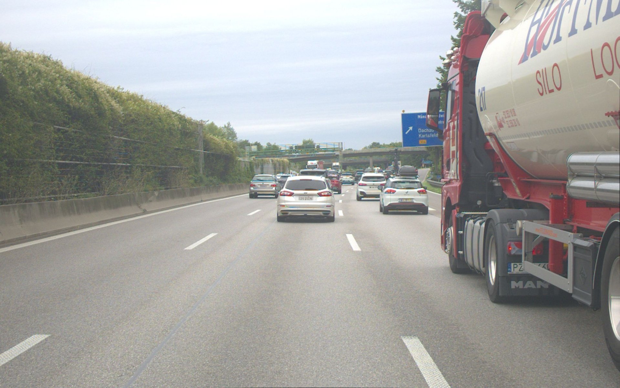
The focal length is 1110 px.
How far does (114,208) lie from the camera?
35.4 m

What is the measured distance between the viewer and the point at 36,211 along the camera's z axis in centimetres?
2633

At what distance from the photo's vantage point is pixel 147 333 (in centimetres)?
1055

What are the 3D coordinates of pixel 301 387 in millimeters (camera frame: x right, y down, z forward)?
(-46, 1409, 7942)

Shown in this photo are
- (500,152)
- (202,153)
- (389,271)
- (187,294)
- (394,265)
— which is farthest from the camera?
(202,153)

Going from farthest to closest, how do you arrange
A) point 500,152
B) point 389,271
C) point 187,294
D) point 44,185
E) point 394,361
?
1. point 44,185
2. point 389,271
3. point 500,152
4. point 187,294
5. point 394,361

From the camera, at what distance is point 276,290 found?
14421 mm

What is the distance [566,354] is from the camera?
9396mm

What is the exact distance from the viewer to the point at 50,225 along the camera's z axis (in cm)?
2698

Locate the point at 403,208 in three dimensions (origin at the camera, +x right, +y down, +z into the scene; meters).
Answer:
(3.54, 0.67, 41.10)

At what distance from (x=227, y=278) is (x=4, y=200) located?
435 inches

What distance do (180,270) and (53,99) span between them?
46.1 feet

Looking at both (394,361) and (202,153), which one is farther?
(202,153)

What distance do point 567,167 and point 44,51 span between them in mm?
21824

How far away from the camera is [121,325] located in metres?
11.1

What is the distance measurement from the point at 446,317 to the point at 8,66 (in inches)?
649

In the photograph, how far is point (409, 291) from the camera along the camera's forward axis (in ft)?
46.8

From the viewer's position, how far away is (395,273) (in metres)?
16.9

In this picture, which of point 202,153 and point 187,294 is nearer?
point 187,294

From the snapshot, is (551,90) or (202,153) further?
(202,153)

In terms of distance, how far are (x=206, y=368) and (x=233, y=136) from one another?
70.6 metres

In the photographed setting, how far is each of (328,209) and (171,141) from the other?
1902 centimetres

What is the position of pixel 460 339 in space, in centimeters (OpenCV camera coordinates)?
(141, 138, 1026)
